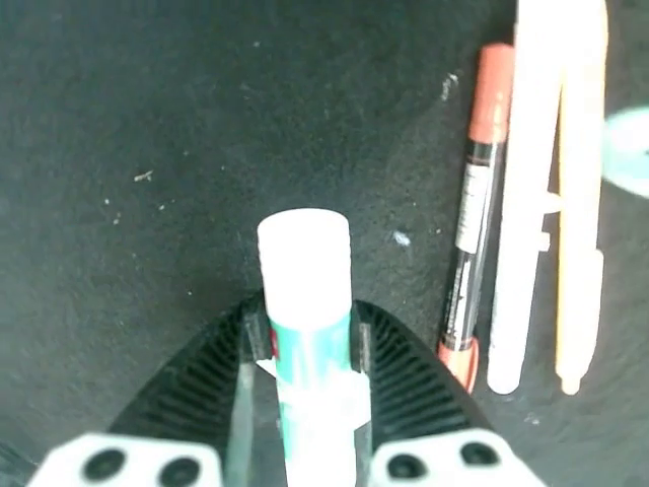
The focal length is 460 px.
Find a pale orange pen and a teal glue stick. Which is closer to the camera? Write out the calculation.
Pale orange pen: pixel (580, 202), depth ≈ 14.7 cm
Teal glue stick: pixel (301, 290), depth ≈ 11.7 cm
Depths: 11.7 < 14.7
Closer: teal glue stick
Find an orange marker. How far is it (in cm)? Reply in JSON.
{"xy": [473, 218], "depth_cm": 15.2}
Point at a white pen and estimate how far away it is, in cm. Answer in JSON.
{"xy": [527, 192], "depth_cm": 14.6}
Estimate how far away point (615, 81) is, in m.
0.143
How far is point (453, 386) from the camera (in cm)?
9.6
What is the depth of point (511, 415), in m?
0.200
